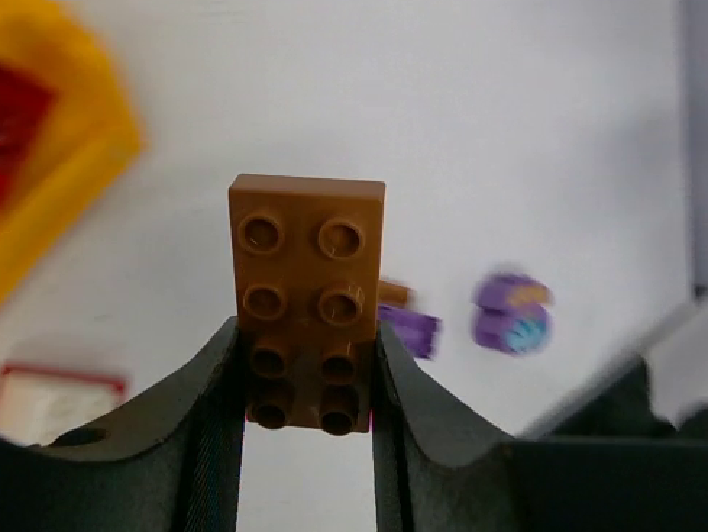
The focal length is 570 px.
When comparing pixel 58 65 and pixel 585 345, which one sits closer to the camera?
pixel 58 65

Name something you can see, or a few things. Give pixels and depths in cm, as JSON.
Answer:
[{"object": "brown brick", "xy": [307, 250], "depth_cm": 11.8}]

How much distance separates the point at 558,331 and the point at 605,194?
0.15m

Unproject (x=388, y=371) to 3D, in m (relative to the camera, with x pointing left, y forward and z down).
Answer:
(-0.007, 0.109, 0.020)

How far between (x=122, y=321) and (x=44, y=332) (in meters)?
0.04

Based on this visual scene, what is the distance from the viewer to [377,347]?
0.422ft

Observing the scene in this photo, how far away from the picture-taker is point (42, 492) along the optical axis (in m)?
0.04

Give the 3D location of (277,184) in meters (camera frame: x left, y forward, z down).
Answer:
(0.016, 0.116, -0.017)

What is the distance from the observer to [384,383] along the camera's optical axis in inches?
4.27

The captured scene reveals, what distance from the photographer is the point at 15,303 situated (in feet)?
0.89

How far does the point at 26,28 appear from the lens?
8.21 inches

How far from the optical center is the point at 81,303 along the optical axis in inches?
11.45

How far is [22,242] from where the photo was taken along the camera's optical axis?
235 mm

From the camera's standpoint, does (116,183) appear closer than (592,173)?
Yes

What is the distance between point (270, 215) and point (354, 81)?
0.29 meters

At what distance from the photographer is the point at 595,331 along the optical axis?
23.35 inches

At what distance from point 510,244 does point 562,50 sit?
18.4 cm

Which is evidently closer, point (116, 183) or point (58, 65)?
point (58, 65)
